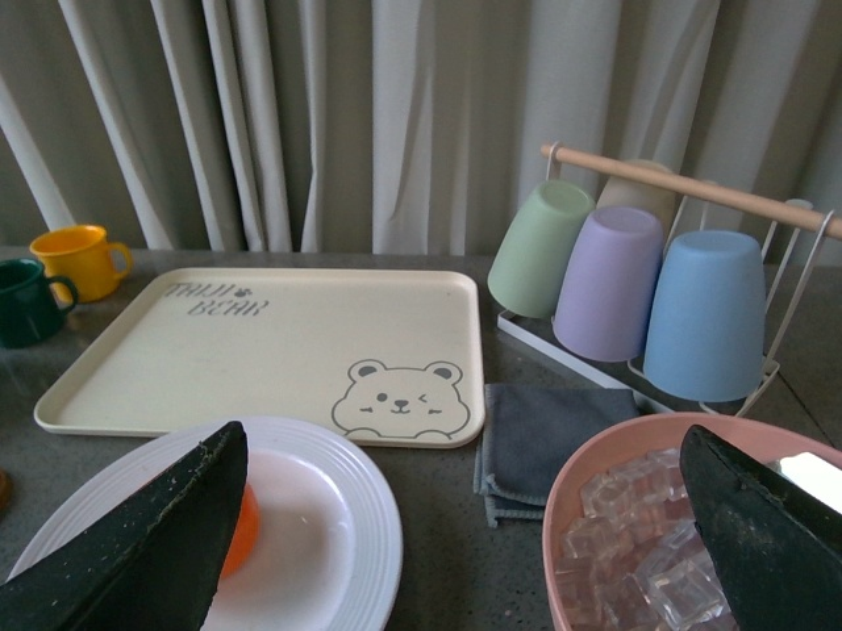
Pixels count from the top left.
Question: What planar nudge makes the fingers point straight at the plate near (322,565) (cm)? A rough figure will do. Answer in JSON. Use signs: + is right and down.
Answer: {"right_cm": -7, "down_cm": 22}

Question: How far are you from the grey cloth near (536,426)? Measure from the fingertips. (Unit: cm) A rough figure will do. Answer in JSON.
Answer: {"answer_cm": 32}

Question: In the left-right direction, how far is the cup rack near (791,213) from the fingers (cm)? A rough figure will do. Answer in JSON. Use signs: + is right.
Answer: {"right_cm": 25}

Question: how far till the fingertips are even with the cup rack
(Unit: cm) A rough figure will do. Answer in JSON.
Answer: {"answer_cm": 28}

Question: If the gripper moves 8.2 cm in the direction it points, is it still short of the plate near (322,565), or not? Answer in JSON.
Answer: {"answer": true}

